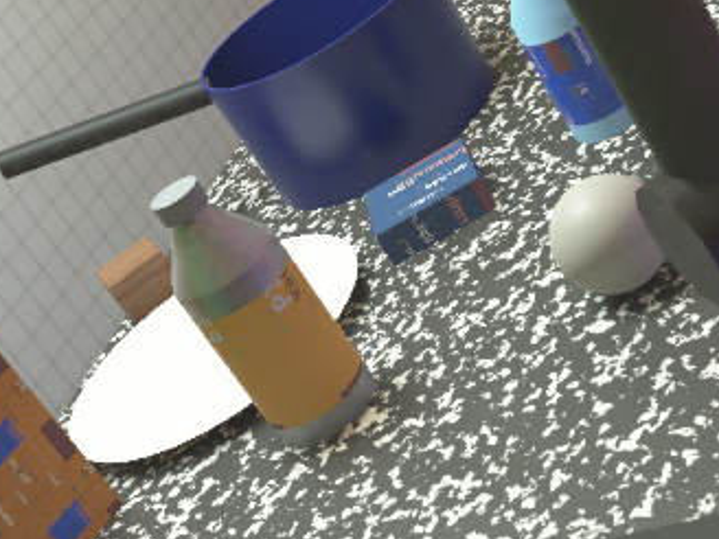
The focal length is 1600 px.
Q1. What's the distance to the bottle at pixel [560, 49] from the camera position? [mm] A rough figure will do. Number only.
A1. 1025

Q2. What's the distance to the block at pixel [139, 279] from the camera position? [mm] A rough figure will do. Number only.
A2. 1192

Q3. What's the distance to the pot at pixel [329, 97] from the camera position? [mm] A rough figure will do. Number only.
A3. 1155

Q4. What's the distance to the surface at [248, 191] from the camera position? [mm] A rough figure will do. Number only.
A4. 1335

